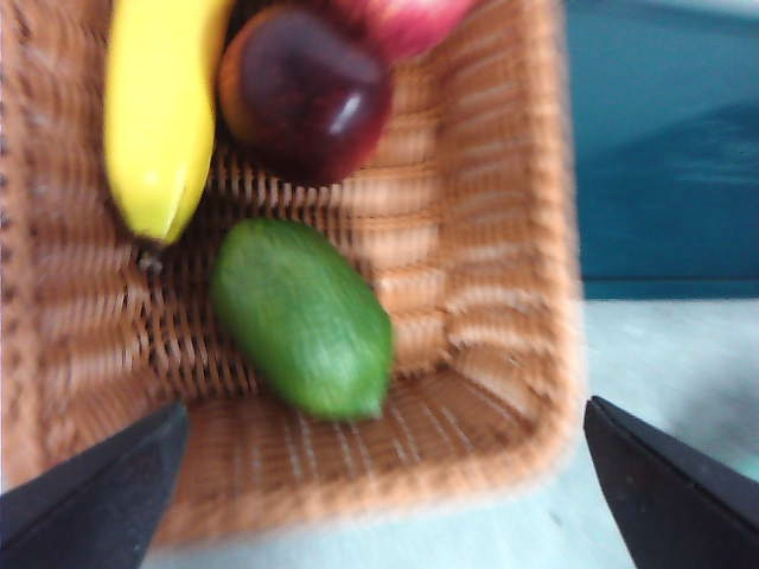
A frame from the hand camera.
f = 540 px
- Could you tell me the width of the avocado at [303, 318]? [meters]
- About 0.053 meters
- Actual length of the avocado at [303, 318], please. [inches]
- About 3.5 inches
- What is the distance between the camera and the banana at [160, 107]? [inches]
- About 7.6 inches
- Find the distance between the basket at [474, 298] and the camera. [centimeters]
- About 23.8 centimeters
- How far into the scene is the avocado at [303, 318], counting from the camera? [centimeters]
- About 19.4 centimeters
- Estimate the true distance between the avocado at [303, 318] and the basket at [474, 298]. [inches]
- About 3.2 inches
